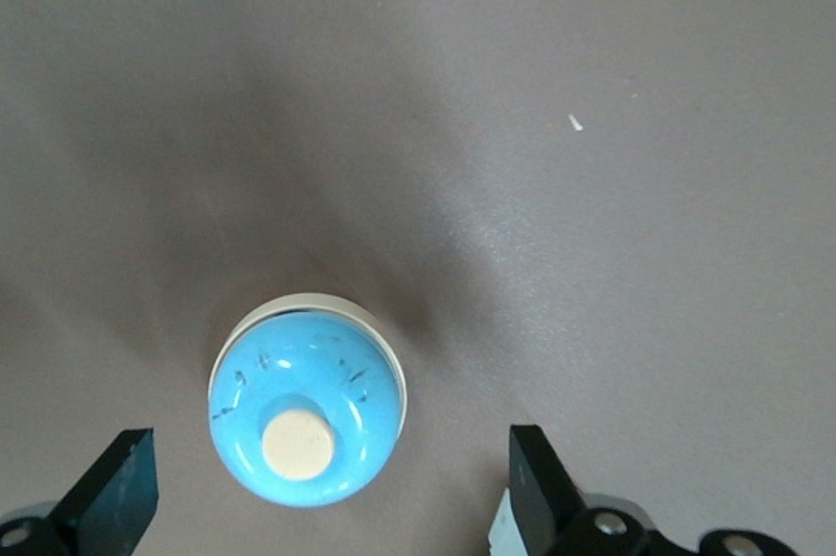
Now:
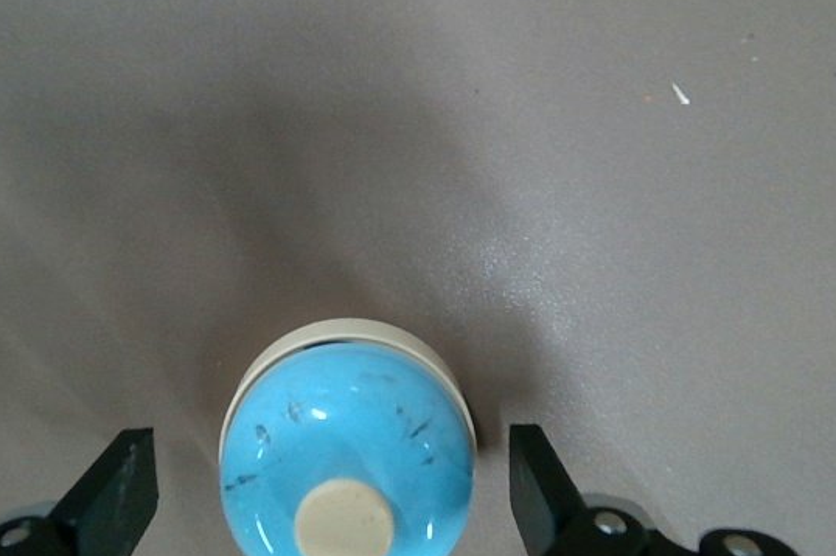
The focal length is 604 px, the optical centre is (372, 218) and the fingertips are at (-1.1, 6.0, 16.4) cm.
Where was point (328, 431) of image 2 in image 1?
[289, 376]
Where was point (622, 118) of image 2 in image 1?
[529, 140]
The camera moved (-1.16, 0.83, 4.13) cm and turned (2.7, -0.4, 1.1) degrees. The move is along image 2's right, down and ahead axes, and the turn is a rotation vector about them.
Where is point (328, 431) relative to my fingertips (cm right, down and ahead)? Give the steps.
Match in image 1: (289, 376)
Lens distortion: small
With the camera's turn undone = (289, 376) rotated by (-2.7, 0.4, -1.1) degrees = (296, 408)
Disparity in x = 296 - 328 = -32 px
Pixels from centre = 296 - 372 = -76 px
Depth = (focal length * move right - pixels from centre * move ahead) / disparity = (604 * (-1.16) - (-76) * 4.13) / (-32) = (-700.64 - (-313.88)) / (-32) = -386.76 / (-32) = 12.1 cm
Right of the camera = (x - centre x) * depth / focal length = (328 - 372) * 12.1 / 604 = -0.9 cm
Down from the camera = (y - centre y) * depth / focal length = (431 - 218) * 12.1 / 604 = 4.3 cm
From the fingertips = (right, down, depth) - fingertips = (-0.9, 4.3, 12.1) - (-1.1, 6.0, 16.4) = (0.2, -1.7, -4.3) cm
Would the fingertips close on that exact spot? no
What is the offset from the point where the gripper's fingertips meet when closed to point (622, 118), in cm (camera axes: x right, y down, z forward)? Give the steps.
Match in image 1: (529, 140)
Lens distortion: small
With the camera's turn undone = (529, 140) rotated by (-2.7, 0.4, -1.1) degrees = (531, 166)
Disparity in x = 531 - 622 = -91 px
Pixels from centre = 531 - 372 = 159 px
Depth = (focal length * move right - pixels from centre * move ahead) / disparity = (604 * (-1.16) - 159 * 4.13) / (-91) = (-700.64 - 656.67) / (-91) = -1357.31 / (-91) = 14.9 cm
Right of the camera = (x - centre x) * depth / focal length = (622 - 372) * 14.9 / 604 = 6.2 cm
Down from the camera = (y - centre y) * depth / focal length = (118 - 218) * 14.9 / 604 = -2.5 cm
From the fingertips = (right, down, depth) - fingertips = (6.2, -2.5, 14.9) - (-1.1, 6.0, 16.4) = (7.3, -8.5, -1.5) cm
Would the fingertips close on that exact spot? no
